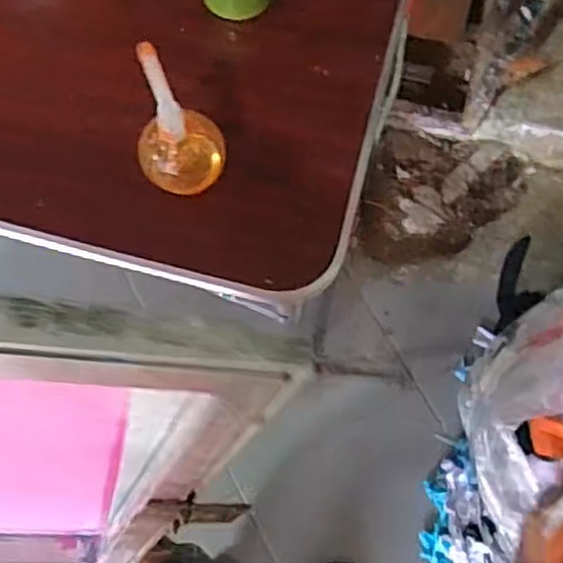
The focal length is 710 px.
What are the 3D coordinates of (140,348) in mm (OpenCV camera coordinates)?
(-64, 30, 320)

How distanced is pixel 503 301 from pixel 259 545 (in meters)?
0.669

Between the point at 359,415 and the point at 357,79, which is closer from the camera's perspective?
the point at 357,79

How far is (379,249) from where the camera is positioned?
4.880ft

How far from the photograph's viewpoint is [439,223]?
1.507 m

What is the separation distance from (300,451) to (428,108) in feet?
2.390

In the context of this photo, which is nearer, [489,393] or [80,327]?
[80,327]

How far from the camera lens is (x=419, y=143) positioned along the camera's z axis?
1.545 metres

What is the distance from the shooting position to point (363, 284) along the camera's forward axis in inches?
57.84

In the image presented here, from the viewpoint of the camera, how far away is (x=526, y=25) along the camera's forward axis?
1094 mm

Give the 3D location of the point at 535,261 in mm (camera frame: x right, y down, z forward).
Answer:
(519, -42, 1477)

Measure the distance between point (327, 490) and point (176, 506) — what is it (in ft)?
2.833

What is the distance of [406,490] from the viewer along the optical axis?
1.352 meters

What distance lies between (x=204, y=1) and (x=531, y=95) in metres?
0.825

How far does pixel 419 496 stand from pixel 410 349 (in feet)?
0.917

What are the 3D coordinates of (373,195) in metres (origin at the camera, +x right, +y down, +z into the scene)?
(0.195, -0.184, 1.520)

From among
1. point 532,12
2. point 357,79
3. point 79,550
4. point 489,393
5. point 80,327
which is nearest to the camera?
point 80,327

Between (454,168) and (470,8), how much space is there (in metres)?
0.332

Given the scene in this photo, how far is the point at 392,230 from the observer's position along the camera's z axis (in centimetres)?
150.2

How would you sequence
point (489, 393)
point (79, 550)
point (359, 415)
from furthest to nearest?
point (359, 415) > point (489, 393) > point (79, 550)

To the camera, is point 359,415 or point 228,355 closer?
point 228,355

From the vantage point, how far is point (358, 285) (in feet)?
4.811

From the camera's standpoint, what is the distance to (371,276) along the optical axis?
1.474 meters
